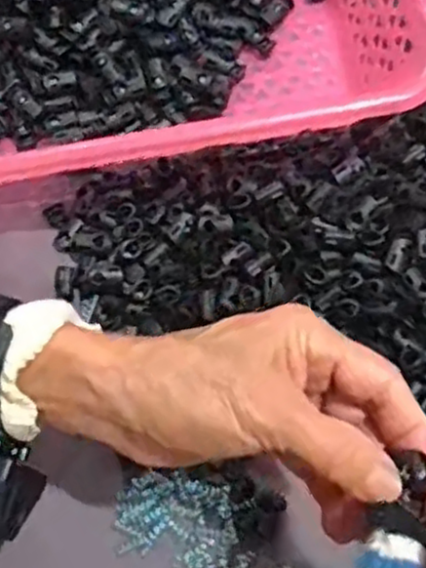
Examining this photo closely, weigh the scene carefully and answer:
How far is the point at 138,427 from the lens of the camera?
0.875 feet

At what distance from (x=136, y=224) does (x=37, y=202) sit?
6.7cm

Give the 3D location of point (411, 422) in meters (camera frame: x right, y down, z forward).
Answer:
(0.074, 0.051, 0.270)

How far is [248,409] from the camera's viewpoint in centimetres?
25.1

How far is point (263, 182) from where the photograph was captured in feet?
1.376

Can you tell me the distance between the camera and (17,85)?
44.2 centimetres

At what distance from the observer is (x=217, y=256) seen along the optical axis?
16.07 inches

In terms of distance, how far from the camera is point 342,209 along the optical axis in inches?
16.10

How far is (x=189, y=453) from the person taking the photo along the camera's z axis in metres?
0.262

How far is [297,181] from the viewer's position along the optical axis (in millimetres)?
422

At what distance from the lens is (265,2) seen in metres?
0.466

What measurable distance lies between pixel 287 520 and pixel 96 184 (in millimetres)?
222

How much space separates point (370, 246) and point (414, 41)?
116 millimetres

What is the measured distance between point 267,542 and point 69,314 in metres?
0.181

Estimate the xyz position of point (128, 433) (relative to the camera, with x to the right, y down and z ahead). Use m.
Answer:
(-0.032, 0.057, 0.272)

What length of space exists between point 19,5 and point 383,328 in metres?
0.296

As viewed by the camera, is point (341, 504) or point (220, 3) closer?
point (341, 504)

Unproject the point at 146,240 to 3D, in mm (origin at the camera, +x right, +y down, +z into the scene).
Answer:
(-39, -25, 415)

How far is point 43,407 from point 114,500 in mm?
131
